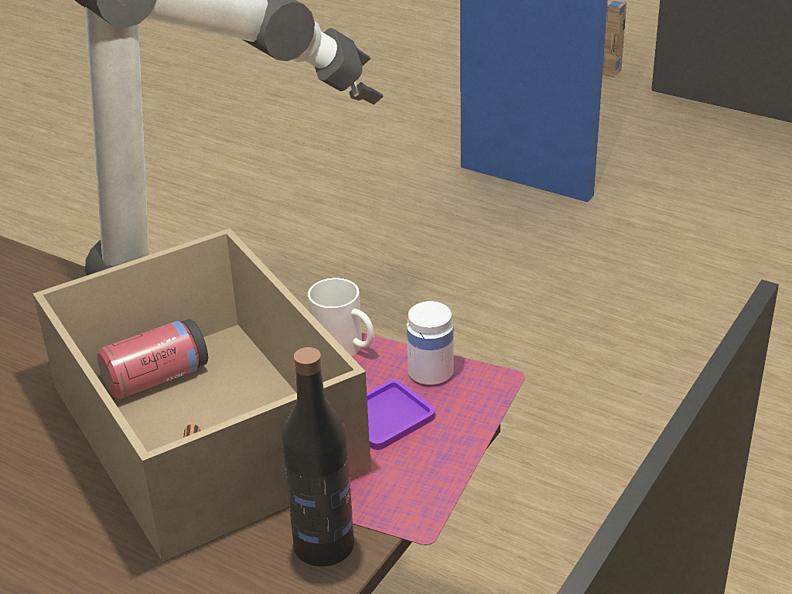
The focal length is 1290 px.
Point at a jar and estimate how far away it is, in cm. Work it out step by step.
Location: (152, 358)
Edge pixels: (143, 332), (162, 382)
Apparent size = √((162 - 143)² + (382 - 332)²) = 53 px
Actual size ≈ 7.6 cm
Depth = focal length · actual size / apparent size = 1290 · 7.6 / 53 = 185.0 cm
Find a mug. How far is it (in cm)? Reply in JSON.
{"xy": [340, 312], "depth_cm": 186.4}
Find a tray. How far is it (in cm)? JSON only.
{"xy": [395, 413], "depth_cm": 180.6}
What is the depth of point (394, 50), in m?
4.57
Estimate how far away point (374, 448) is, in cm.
175.0
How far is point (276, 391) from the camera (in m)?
1.85
